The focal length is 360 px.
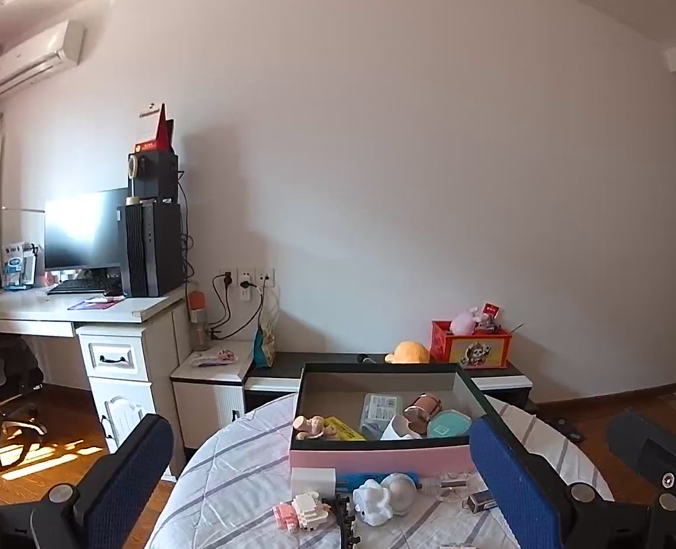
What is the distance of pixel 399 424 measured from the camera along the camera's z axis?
426 millimetres

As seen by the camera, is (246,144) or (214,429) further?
(246,144)

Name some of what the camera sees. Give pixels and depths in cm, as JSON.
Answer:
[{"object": "pink box", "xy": [380, 458], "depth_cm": 37.8}, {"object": "white-and-grey toy", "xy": [383, 501], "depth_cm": 30.2}, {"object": "black hair clip", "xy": [346, 530], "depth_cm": 28.6}]

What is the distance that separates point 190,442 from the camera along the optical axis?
1287 mm

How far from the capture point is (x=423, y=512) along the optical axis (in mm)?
321

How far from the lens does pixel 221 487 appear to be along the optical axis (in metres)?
0.34

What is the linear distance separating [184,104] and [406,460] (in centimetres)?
171.4

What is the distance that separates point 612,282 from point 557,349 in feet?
1.77

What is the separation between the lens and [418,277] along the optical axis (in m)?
1.60

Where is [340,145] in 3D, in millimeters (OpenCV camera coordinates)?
(16, -574, 1524)

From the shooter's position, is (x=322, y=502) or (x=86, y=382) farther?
(x=86, y=382)

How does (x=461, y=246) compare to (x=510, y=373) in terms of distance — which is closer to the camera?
(x=510, y=373)

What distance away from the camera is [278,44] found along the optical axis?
4.755ft

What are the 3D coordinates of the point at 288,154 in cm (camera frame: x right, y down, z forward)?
(-21.4, -53.6, 152.0)

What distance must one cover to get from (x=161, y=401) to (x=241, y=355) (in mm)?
397

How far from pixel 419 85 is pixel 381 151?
1.300ft

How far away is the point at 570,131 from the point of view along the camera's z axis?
1.53 metres

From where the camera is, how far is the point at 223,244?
61.21 inches
